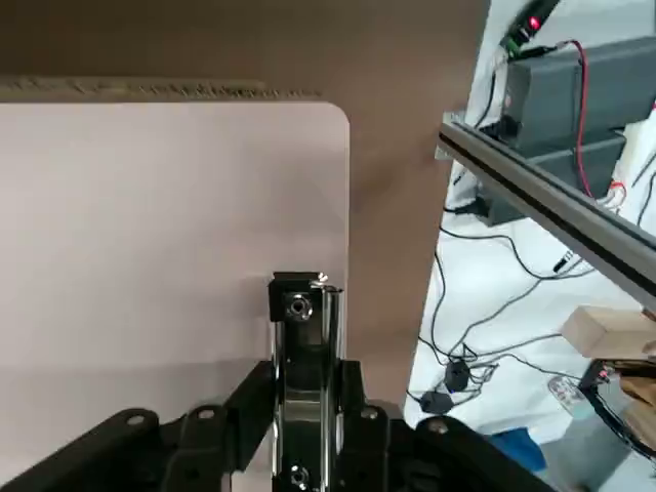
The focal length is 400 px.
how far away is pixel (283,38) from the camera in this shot 19.3in or so.
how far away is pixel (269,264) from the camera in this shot 6.2in or so.
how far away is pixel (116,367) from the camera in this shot 6.5in or so.
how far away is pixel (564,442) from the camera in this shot 63.4in or so.
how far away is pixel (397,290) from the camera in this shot 31.6in or so.
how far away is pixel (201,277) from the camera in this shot 6.3in or so.
